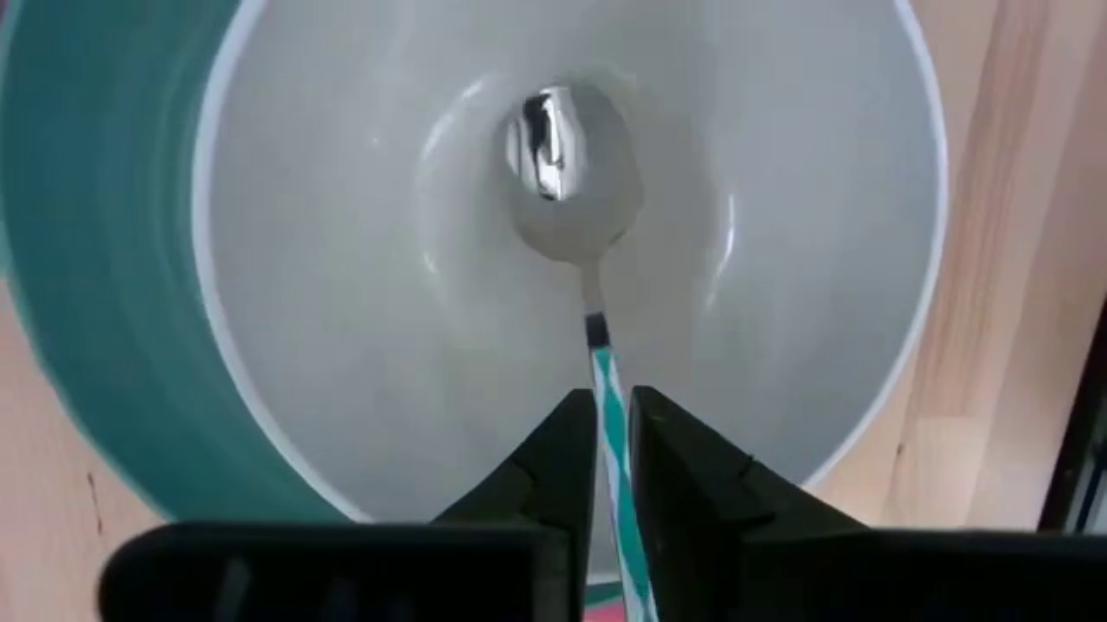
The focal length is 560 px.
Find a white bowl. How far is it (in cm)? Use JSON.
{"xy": [770, 218], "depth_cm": 15.9}
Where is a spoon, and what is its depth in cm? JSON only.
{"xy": [563, 161], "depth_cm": 15.9}
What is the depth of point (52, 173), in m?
0.134
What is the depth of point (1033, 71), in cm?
20.8
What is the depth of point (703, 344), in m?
0.172
